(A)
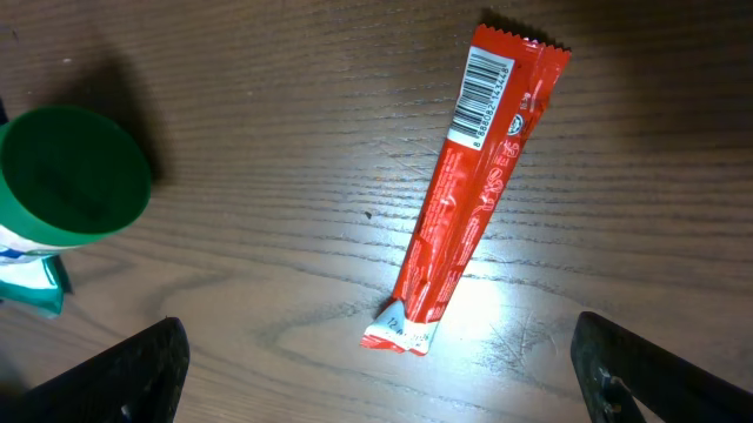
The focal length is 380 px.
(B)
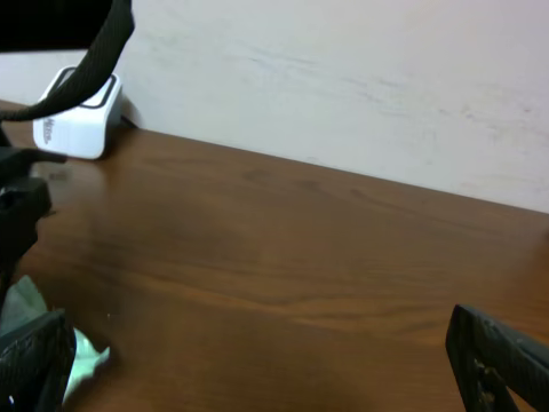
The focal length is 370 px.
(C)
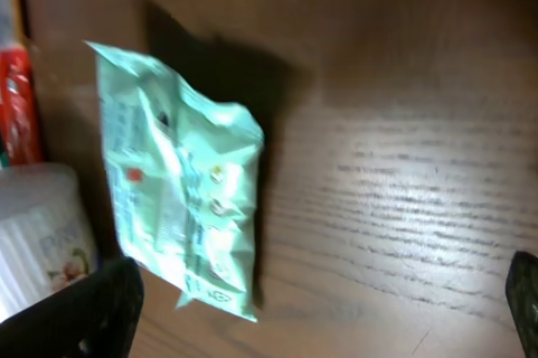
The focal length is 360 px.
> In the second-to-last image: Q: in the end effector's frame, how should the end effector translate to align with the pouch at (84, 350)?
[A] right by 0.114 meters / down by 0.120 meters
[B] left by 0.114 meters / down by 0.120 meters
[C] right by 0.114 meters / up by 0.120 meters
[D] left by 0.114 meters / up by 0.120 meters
B
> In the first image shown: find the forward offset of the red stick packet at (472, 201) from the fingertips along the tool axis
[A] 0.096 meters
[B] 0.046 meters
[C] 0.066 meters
C
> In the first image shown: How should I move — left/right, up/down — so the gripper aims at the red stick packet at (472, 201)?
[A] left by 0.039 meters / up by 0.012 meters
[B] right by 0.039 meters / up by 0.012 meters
B
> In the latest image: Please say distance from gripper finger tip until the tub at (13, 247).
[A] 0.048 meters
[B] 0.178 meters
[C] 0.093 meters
B
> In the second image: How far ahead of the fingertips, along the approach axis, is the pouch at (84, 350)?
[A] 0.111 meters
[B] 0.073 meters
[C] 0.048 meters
A
